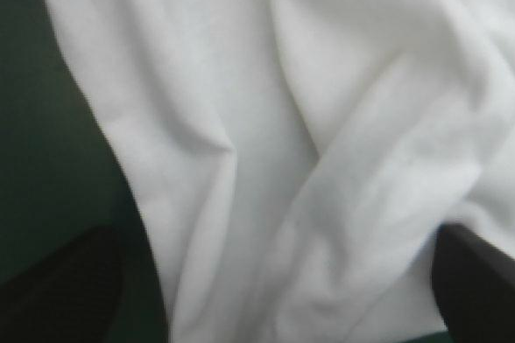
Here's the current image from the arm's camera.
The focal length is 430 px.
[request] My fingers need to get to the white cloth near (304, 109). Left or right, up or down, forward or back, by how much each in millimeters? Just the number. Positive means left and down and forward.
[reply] -5, -41, 3
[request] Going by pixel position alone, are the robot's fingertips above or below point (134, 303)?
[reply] above
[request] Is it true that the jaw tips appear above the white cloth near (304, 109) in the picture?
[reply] no
